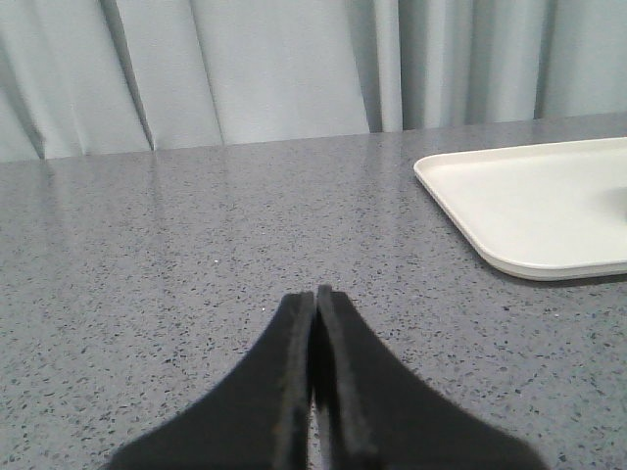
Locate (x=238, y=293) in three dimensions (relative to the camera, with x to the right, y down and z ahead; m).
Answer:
(-0.045, 0.046, 0.287)

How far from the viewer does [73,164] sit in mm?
561

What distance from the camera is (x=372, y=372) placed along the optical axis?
0.076m

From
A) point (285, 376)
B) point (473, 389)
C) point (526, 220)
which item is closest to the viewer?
point (285, 376)

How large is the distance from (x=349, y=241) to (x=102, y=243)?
18.5cm

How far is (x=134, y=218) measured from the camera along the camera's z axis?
401 millimetres

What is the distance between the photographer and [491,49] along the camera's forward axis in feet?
1.904

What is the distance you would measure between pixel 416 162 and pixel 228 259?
0.693 feet

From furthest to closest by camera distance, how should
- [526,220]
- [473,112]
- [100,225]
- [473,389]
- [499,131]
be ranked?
[473,112] > [499,131] > [100,225] > [526,220] > [473,389]

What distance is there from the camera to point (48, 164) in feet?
1.864

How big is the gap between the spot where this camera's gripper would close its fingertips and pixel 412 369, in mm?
119

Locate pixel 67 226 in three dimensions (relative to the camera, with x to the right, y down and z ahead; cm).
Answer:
(-20.1, 0.9, 39.6)

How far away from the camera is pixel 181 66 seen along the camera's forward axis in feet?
1.794

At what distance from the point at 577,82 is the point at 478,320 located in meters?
0.477

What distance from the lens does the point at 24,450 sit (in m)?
0.192

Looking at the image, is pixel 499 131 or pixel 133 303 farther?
pixel 499 131

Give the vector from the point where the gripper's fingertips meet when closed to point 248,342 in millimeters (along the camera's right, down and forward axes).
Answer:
(-33, 31, 128)

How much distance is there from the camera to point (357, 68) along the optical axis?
569mm

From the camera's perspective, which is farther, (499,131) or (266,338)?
(499,131)

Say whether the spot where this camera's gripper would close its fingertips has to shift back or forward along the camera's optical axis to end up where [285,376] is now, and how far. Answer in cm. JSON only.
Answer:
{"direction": "back", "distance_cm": 4.2}

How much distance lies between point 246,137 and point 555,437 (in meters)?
0.482

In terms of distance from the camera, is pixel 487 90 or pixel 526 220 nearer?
pixel 526 220

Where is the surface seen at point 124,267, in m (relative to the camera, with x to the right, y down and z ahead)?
(-0.128, 0.035, 0.326)

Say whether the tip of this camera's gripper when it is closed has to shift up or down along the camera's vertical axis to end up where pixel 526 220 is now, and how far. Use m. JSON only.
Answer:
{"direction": "up", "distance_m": 0.029}

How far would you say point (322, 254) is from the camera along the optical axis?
32.6 cm

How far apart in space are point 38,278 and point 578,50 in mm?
611

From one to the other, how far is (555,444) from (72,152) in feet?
1.915
